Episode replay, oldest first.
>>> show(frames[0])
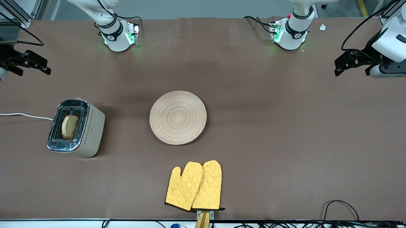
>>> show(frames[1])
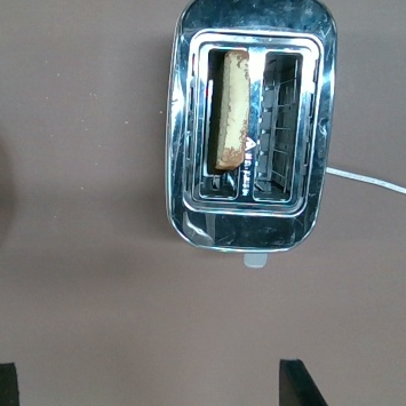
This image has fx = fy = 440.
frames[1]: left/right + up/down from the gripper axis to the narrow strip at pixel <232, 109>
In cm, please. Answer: Right 6 cm, up 12 cm
